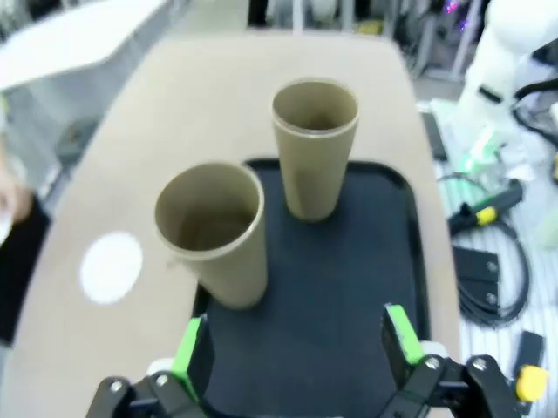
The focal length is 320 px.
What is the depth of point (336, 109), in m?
0.32
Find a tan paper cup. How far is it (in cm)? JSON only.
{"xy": [315, 111], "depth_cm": 33.0}
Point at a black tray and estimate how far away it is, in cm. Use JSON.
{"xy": [301, 354], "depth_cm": 31.6}
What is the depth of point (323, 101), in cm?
31.9
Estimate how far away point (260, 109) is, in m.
0.52
